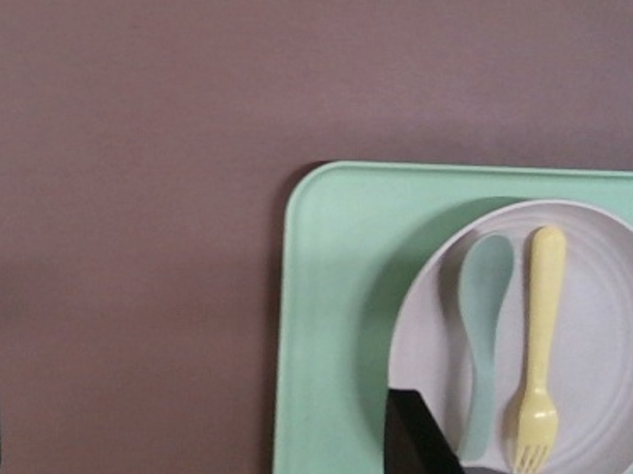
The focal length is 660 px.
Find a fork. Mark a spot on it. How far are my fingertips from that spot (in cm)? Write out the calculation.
Where the fingertips would meet: pixel (192, 424), depth ≈ 16.4 cm
Fork: pixel (539, 418), depth ≈ 40.3 cm
Forward = object depth - fingertip depth = 40.3 - 16.4 = 23.9 cm
Right of the fingertips ≈ 19.9 cm
Down from the fingertips ≈ 8.8 cm
Total distance = √(forward² + right² + down²) = √(23.9² + 19.9² + 8.8²) = 32.3 cm
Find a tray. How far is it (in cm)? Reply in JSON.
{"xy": [366, 224], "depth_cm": 38.9}
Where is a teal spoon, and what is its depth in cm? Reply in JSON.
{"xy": [486, 271], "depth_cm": 39.3}
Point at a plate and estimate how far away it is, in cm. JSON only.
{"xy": [618, 346], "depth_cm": 42.1}
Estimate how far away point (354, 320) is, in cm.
39.2
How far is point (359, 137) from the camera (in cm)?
38.9
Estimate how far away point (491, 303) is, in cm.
39.5
